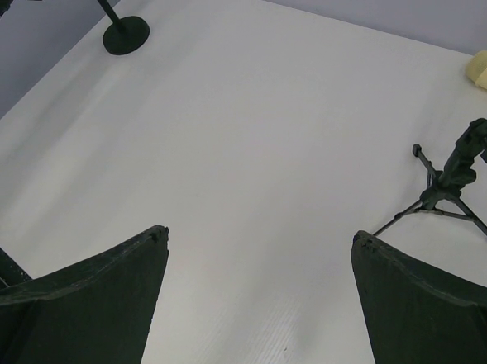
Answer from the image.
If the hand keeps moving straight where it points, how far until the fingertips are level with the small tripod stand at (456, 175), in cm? 13.4 centimetres from the fingertips.
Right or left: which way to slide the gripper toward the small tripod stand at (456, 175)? For the small tripod stand at (456, 175), it's right.
